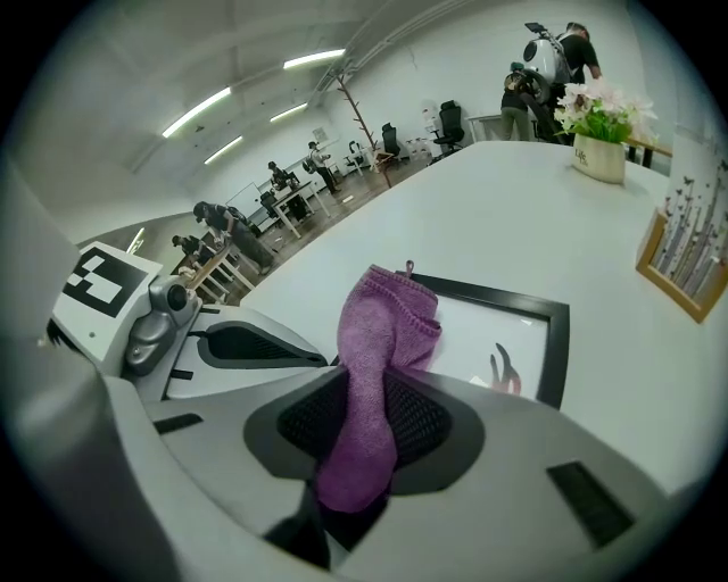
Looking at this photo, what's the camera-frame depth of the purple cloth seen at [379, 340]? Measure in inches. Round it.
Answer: 4 in
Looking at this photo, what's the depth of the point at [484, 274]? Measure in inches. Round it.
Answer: 6 in
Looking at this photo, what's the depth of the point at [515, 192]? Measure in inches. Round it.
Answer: 8 in
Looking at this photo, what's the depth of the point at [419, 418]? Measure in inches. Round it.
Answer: 3 in
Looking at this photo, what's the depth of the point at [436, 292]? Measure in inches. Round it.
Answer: 6 in
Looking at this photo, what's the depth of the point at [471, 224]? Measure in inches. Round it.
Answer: 8 in
